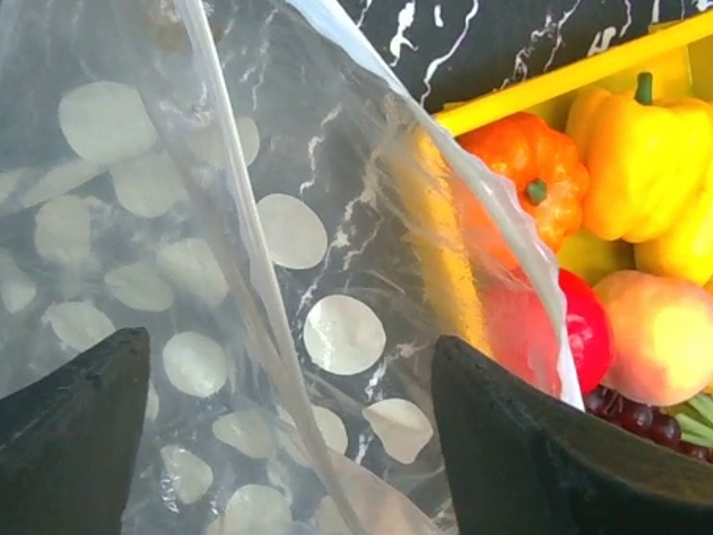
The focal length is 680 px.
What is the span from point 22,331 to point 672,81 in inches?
16.11

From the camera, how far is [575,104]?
0.394 m

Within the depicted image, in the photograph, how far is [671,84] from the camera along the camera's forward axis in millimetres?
446

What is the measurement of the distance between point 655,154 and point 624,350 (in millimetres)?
109

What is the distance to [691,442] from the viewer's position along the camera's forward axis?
1.540 feet

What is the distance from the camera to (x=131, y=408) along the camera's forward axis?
0.432ft

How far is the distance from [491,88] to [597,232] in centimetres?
10.0

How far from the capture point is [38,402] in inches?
3.83

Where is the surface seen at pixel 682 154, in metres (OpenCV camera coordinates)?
(0.169, -0.059, 0.370)

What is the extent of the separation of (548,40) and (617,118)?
0.076 metres

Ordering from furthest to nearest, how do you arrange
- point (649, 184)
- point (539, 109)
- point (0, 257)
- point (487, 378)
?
point (539, 109)
point (649, 184)
point (0, 257)
point (487, 378)

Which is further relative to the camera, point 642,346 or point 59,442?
point 642,346

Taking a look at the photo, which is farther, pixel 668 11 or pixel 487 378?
pixel 668 11

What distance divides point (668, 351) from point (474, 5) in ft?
0.714

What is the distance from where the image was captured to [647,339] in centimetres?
38.8

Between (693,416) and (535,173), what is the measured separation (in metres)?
0.229

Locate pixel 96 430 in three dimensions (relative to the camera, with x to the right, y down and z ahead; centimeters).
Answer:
(-4.3, 2.7, 10.8)

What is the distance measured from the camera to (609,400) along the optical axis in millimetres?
433

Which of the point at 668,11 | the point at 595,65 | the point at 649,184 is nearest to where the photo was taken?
the point at 595,65

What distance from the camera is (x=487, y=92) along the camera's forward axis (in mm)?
397

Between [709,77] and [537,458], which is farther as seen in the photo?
[709,77]

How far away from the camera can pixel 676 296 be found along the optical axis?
0.394m

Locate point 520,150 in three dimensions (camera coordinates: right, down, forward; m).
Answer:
(0.080, -0.058, 0.346)
